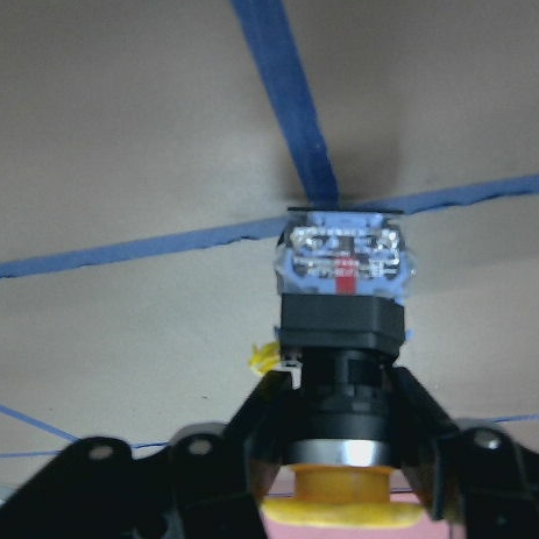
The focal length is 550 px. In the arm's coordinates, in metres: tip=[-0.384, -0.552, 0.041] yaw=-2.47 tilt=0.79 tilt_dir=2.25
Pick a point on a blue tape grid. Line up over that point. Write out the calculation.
Blue tape grid: pixel (257, 2)
Going straight down, the gripper lands at: (329, 241)
Error right in the picture ≈ -0.017 m
Error up in the picture ≈ 0.088 m
Picture right, in the arm's axes = (cos(yaw), sin(yaw)) = (cos(-2.47), sin(-2.47)) = (-0.783, -0.622)
Picture up, in the arm's axes = (-sin(yaw), cos(yaw)) = (0.622, -0.783)
Move = error right × picture right + error up × picture up = -0.017 × (-0.783, -0.622) + 0.088 × (0.622, -0.783) = (0.068, -0.058) m
New position = tip + move = (-0.384, -0.552) + (0.068, -0.058) = (-0.316, -0.610) m
Length of the move = √(0.068² + (-0.058)²) = 0.089 m
Already lined up (within 0.02 m)? 0.089 ≥ 0.02, so no
